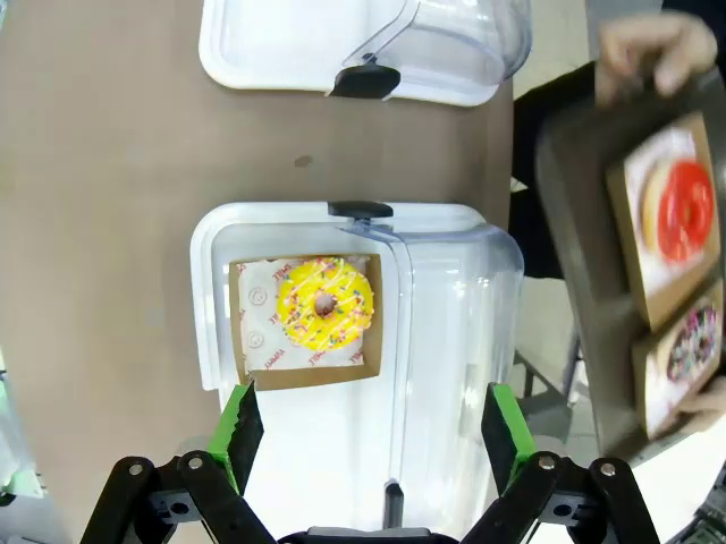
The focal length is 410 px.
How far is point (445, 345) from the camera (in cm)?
46.3
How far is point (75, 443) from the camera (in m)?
0.371
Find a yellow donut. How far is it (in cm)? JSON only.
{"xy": [326, 297], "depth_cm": 38.9}
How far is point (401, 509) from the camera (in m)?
0.250
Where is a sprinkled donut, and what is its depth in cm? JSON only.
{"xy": [697, 340], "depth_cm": 28.9}
